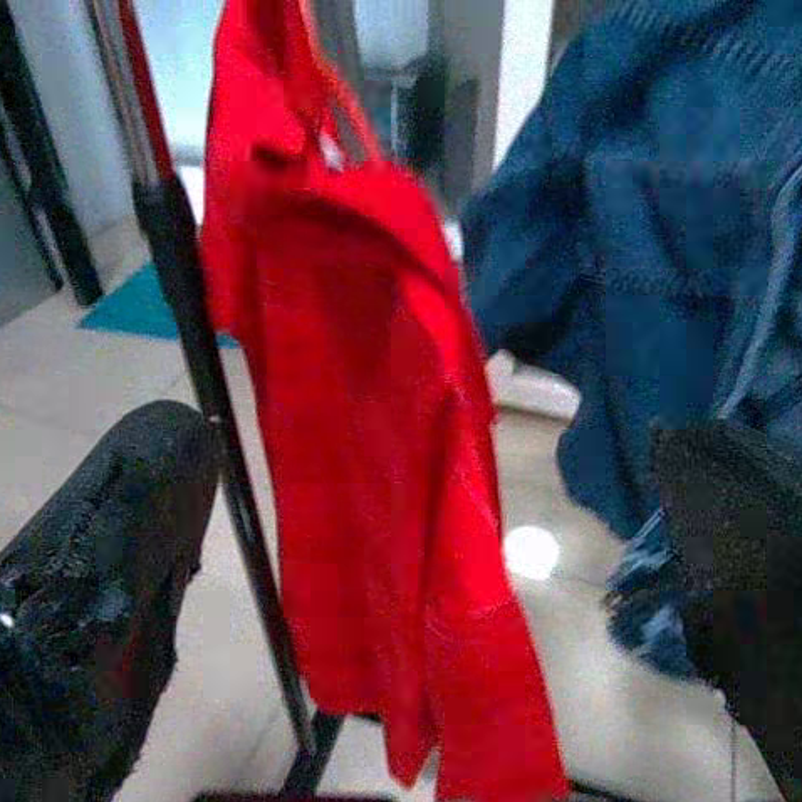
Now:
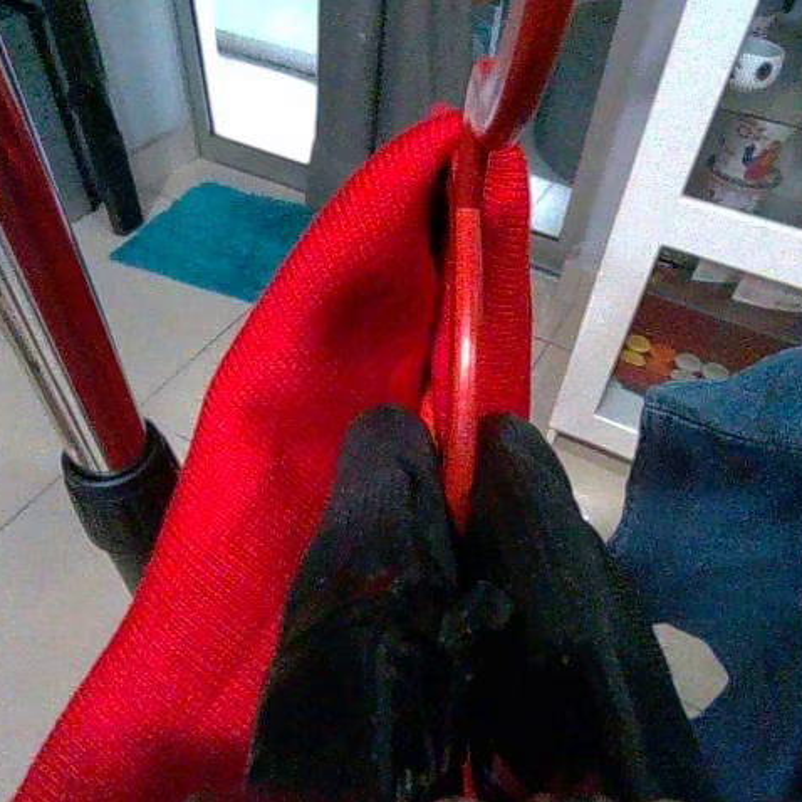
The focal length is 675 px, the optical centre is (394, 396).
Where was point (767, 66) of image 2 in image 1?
hidden
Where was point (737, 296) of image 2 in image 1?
hidden
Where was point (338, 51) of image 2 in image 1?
hidden
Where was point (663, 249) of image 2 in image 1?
hidden
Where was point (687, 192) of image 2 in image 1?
hidden
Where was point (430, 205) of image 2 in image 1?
moved
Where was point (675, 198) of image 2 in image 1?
hidden
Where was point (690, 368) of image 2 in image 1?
hidden
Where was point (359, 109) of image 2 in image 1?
hidden
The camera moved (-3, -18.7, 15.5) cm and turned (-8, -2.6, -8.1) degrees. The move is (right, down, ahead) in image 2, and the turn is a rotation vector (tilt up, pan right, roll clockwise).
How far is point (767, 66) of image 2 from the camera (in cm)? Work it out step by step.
Same point in image 1: hidden, so can't triangulate
Depth by eye ≈ 64.7 cm
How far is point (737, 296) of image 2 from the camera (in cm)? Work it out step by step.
Same point in image 1: hidden, so can't triangulate
Depth by eye ≈ 81.1 cm
